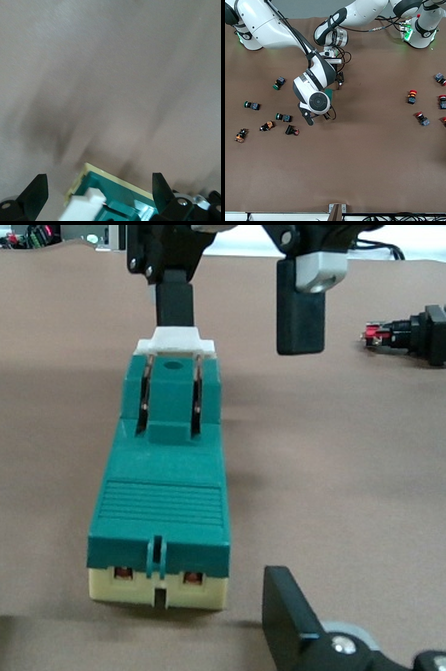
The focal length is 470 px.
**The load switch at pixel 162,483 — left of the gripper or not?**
No

